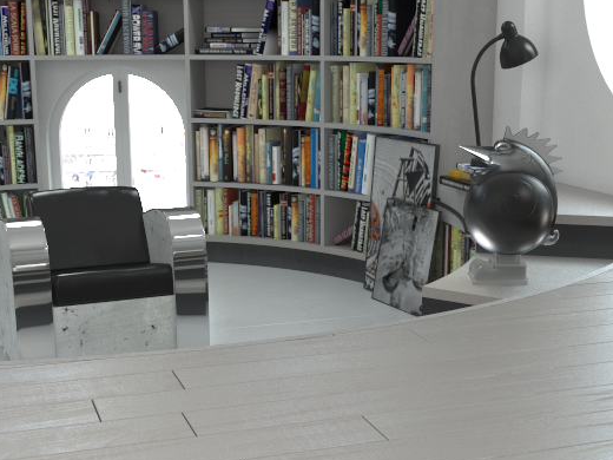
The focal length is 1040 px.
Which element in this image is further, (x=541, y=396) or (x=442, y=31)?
(x=442, y=31)

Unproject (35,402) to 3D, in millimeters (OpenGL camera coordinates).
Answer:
(-531, -339, -2040)

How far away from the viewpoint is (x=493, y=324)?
259 cm

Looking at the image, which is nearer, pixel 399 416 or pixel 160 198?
pixel 399 416

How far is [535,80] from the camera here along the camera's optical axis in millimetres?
5176

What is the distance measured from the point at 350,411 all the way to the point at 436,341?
0.52 m

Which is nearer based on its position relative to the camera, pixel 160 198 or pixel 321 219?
pixel 321 219

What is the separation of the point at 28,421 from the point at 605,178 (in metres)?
3.43

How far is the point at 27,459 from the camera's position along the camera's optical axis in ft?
5.78

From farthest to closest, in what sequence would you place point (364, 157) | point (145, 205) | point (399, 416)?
1. point (145, 205)
2. point (364, 157)
3. point (399, 416)

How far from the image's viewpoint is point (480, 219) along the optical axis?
3.68 meters

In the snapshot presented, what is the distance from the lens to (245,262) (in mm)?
6533

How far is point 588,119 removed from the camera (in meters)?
4.85

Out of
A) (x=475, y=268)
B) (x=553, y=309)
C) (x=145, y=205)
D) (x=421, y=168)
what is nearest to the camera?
(x=553, y=309)

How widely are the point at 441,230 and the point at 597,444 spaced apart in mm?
3606

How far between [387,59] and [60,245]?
2.07 m

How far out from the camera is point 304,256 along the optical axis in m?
6.32

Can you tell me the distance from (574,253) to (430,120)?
1.39 meters

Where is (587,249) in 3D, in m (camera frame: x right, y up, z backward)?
(1.13, -0.08, -4.19)

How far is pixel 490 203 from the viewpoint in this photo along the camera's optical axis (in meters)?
3.65

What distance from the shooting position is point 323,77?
605cm

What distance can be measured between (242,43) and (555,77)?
204cm

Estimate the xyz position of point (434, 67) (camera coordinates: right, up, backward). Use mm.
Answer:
(641, 810, -5283)
